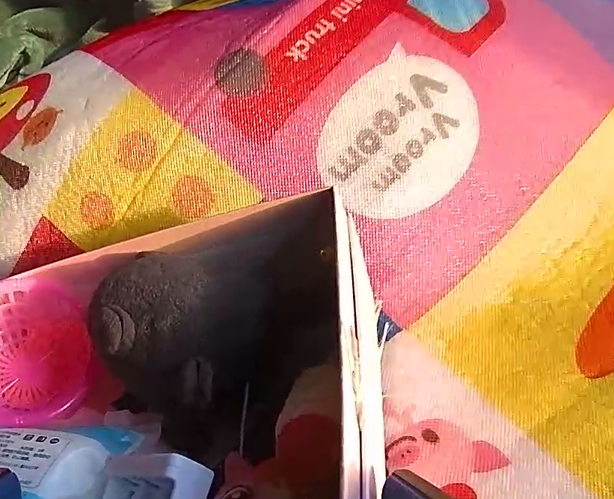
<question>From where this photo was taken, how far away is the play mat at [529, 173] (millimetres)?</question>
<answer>264 mm</answer>
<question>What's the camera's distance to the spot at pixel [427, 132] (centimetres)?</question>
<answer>27 cm</answer>
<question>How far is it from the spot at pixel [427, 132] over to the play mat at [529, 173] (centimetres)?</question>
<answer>5 cm</answer>
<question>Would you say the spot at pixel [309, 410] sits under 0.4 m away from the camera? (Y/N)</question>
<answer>Y</answer>
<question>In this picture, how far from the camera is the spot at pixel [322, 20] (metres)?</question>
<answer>0.29 m</answer>
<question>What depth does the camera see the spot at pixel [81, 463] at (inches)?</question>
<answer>7 in</answer>
